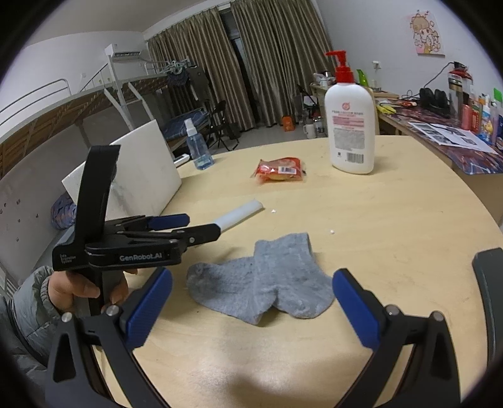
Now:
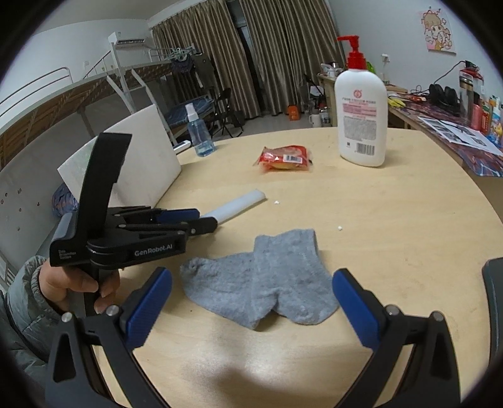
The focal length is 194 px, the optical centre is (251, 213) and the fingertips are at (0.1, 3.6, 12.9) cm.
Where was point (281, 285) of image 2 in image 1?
[279, 282]
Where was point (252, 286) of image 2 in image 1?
[254, 284]
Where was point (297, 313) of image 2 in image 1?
[295, 307]
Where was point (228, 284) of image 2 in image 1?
[232, 285]
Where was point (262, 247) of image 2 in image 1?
[261, 250]
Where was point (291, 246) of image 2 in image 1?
[287, 248]
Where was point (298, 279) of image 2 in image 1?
[294, 277]
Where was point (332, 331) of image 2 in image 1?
[329, 325]
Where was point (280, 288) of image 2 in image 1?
[279, 286]
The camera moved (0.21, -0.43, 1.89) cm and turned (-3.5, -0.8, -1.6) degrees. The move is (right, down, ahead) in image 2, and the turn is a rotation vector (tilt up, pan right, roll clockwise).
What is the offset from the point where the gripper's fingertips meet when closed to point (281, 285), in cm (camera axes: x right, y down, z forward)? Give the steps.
Match in image 1: (279, 282)
Lens distortion: small
Corrected for the turn = (279, 282) rotated by (3.5, 0.8, 1.6) degrees = (279, 270)
Shift in y = 270 - 285 = -15 px
Pixels from centre = 270 - 213 = 57 px
Depth = (focal length · move down - pixels from centre · move ahead) / shift = (194 · (-0.43) - 57 · 1.89) / (-15) = (-83.42 - 107.73) / (-15) = -191.15 / (-15) = 12.7 cm
Right of the camera ≈ 2.1 cm
Down from the camera ≈ 5.0 cm
Offset = (right, down, depth) - fingertips = (2.1, 5.0, 12.7) - (0.1, 3.6, 12.9) = (2.0, 1.4, -0.2) cm
Is that point where the fingertips would close? maybe
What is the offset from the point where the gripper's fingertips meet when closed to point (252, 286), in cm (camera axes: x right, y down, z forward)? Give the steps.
Match in image 1: (254, 284)
Lens distortion: small
Corrected for the turn = (254, 284) rotated by (3.5, 0.8, 1.6) degrees = (255, 271)
Shift in y = 271 - 286 = -15 px
Pixels from centre = 271 - 213 = 58 px
Depth = (focal length · move down - pixels from centre · move ahead) / shift = (194 · (-0.43) - 58 · 1.89) / (-15) = (-83.42 - 109.62) / (-15) = -193.04 / (-15) = 12.9 cm
Right of the camera ≈ 0.1 cm
Down from the camera ≈ 5.1 cm
Offset = (right, down, depth) - fingertips = (0.1, 5.1, 12.9) - (0.1, 3.6, 12.9) = (0.0, 1.5, 0.0) cm
Is that point where the fingertips would close? maybe
